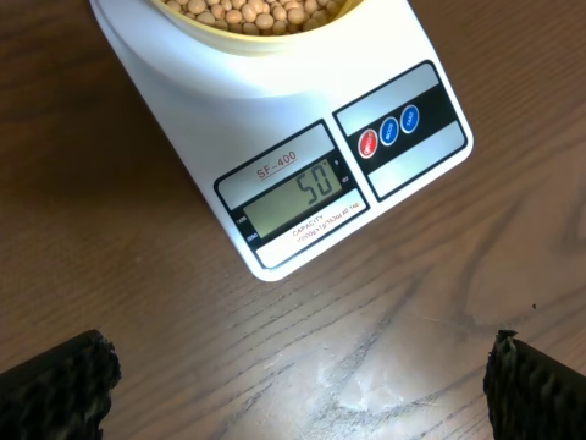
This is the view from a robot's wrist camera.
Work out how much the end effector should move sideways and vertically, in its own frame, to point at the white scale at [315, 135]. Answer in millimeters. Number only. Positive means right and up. (5, 21)
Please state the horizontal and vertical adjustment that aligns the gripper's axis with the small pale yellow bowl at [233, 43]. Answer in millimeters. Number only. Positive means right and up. (-28, 66)
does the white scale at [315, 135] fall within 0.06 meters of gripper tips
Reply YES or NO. NO
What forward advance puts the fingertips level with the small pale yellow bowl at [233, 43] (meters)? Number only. 0.103
